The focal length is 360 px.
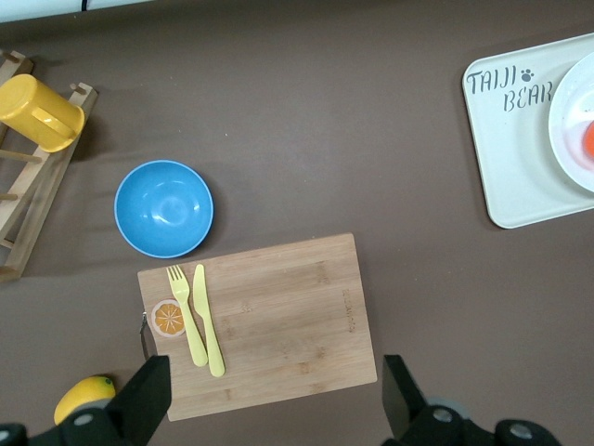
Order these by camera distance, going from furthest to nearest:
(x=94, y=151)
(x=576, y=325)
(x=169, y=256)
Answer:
(x=576, y=325) → (x=94, y=151) → (x=169, y=256)

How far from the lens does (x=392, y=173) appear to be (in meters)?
0.558

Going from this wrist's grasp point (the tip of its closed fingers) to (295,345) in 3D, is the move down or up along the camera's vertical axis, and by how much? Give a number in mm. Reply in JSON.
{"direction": "down", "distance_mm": 118}

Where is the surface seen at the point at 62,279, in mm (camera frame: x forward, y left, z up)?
(543, 362, -79)

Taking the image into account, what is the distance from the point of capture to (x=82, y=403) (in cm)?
49.8

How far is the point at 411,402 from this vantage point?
0.374 feet

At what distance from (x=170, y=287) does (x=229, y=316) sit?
98 mm

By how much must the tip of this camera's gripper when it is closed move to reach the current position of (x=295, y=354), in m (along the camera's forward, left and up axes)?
(0.386, -0.004, -0.133)

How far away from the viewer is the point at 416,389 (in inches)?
4.73

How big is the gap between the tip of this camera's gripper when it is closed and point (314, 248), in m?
0.382

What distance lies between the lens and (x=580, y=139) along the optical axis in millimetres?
565

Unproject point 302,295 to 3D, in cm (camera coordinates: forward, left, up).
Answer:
(54.6, -0.3, -10.3)

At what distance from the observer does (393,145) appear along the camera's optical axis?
556 mm

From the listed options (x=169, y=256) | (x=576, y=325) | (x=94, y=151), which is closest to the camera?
(x=169, y=256)

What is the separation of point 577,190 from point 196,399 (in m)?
0.683

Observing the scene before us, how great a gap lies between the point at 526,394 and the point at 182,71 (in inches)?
29.50

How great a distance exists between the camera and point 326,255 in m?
0.545

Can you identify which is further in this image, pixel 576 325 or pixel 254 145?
pixel 576 325

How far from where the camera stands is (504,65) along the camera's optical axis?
555 millimetres

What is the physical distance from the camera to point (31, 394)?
0.550 m

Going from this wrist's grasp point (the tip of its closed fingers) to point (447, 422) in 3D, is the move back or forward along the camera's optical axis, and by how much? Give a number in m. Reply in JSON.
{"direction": "back", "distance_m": 0.064}

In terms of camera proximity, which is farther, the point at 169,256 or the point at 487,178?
the point at 487,178

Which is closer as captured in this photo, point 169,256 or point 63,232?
point 169,256

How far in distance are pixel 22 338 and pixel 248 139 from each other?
0.459 m

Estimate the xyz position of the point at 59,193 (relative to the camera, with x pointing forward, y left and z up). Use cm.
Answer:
(53.6, 36.1, 5.0)

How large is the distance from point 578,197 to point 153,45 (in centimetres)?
70.0

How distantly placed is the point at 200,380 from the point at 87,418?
48.5 centimetres
